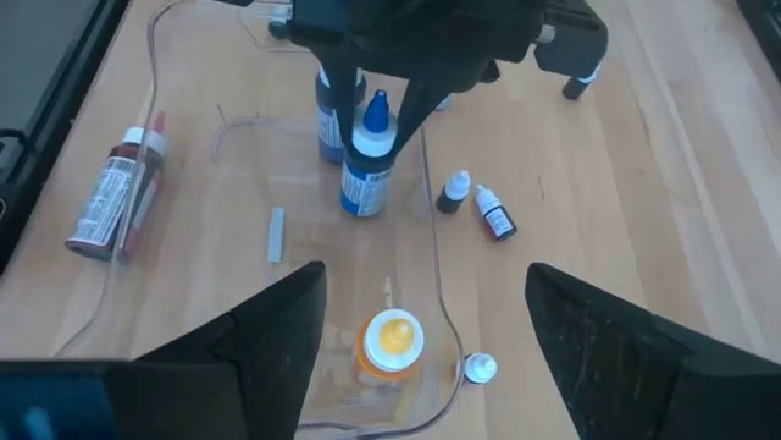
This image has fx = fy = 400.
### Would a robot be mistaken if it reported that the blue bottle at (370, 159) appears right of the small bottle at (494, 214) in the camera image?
yes

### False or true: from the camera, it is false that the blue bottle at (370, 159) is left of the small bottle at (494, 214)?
false

